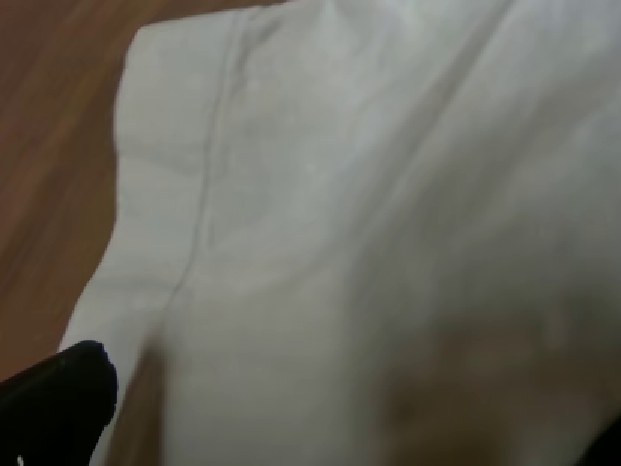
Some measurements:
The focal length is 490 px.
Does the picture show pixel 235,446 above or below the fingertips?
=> Below.
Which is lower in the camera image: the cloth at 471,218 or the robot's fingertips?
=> The robot's fingertips.
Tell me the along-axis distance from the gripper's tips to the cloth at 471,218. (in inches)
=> 1 in.
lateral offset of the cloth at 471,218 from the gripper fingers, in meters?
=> Right by 0.03 m.
